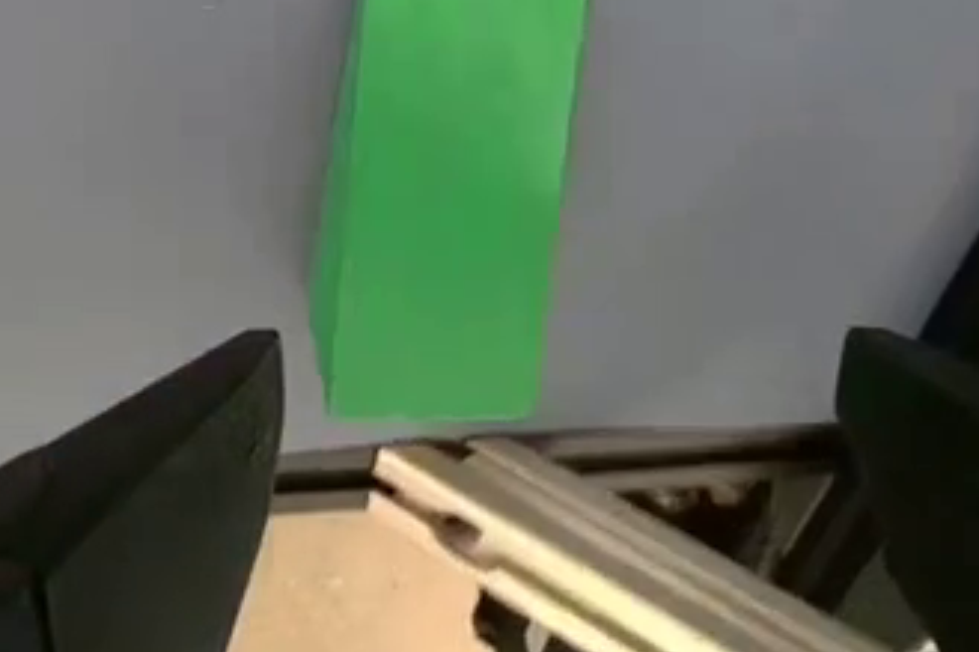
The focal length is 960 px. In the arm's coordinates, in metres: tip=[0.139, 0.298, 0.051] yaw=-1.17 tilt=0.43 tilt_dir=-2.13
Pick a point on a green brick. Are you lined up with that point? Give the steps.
Green brick: at (453, 171)
Spot straight below the gripper: (471, 150)
Error right in the image ≈ -0.002 m
Error up in the image ≈ -0.003 m
Image right, in the arm's axes = (cos(yaw), sin(yaw)) = (cos(-1.17), sin(-1.17)) = (0.390, -0.921)
Image up, in the arm's axes = (-sin(yaw), cos(yaw)) = (0.921, 0.390)
Move = error right × image right + error up × image up = -0.002 × (0.390, -0.921) + (-0.003) × (0.921, 0.390) = (-0.004, 0.001) m
Target = tip + move = (0.139, 0.298) + (-0.004, 0.001) = (0.135, 0.299) m
Distance to move = √((-0.004)² + 0.001²) = 0.004 m
Lined up (within 0.02 m)? 0.004 < 0.02, so yes
